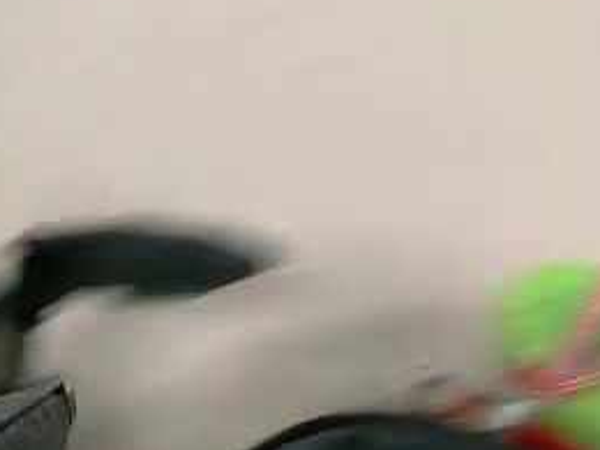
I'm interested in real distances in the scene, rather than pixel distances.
Question: Let me check the distance from pixel (x=77, y=278) to pixel (x=56, y=296).
Answer: 0.4 inches

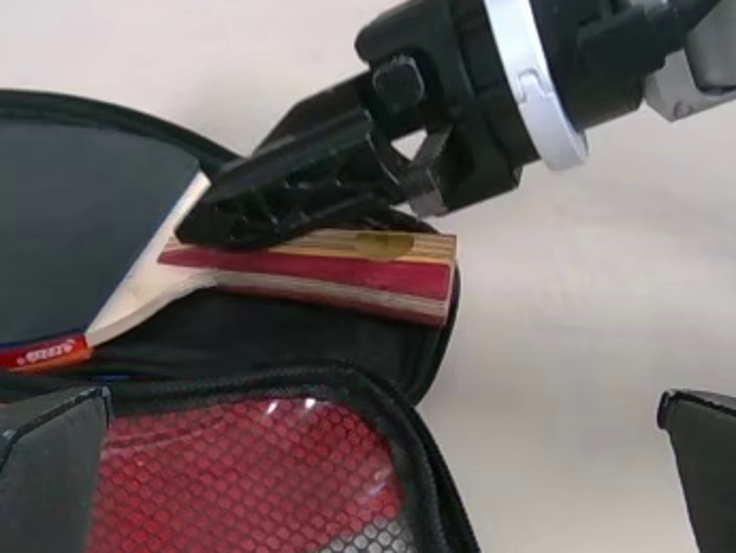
Question: Let me check the distance from pixel (x=378, y=223) to pixel (x=562, y=462).
Answer: 4.2 inches

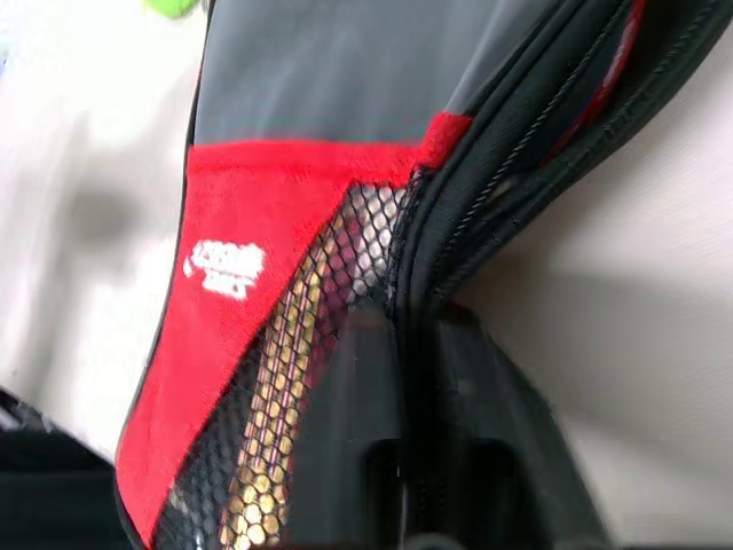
Question: Let me check the distance from pixel (x=625, y=52) to pixel (x=419, y=36).
Answer: 2.0 inches

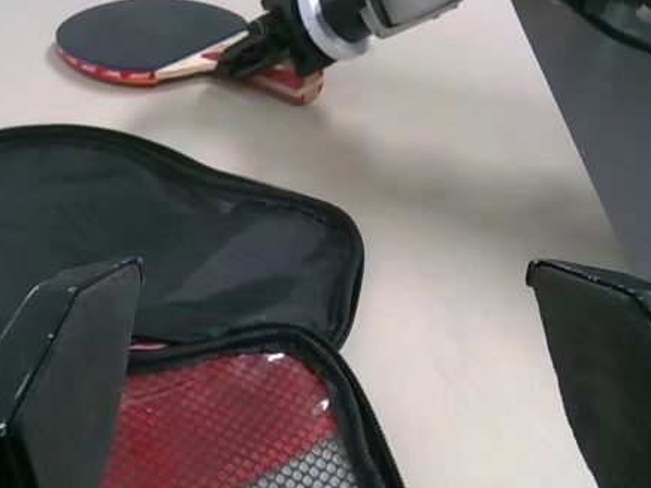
Question: Let me check the distance from pixel (x=415, y=448) to pixel (x=64, y=72).
Answer: 15.8 inches

